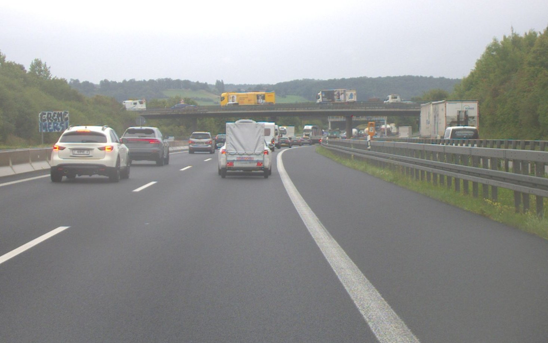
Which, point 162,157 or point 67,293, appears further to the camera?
point 162,157

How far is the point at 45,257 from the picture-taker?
15.5m

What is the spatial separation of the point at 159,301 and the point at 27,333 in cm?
196

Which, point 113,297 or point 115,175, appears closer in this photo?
point 113,297

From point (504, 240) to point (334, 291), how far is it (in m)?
6.70

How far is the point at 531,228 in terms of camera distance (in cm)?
2074

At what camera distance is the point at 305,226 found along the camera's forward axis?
20.7m

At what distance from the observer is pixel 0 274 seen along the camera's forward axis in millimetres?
13505

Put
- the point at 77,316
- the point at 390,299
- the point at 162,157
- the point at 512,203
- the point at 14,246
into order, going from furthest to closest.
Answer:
the point at 162,157 → the point at 512,203 → the point at 14,246 → the point at 390,299 → the point at 77,316

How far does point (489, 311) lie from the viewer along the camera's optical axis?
1093cm

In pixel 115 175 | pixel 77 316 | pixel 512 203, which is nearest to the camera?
pixel 77 316

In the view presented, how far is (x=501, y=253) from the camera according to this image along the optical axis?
1631 centimetres

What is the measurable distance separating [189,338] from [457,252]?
7307 mm

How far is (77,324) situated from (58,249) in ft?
20.9

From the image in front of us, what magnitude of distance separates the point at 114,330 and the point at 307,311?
70.7 inches

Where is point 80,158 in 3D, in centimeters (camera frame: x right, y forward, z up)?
(-545, 3618, 36)

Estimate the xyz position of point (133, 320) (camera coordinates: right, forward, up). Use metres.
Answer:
(-1.14, 10.48, -1.20)

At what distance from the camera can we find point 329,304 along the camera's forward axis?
11.3 metres

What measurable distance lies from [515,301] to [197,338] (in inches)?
143

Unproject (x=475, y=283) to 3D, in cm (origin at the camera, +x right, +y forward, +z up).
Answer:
(203, 1299, -112)

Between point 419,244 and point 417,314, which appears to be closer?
point 417,314

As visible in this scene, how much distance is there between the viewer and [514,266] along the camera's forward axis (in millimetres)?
14773

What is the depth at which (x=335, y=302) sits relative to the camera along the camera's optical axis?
11.5 m
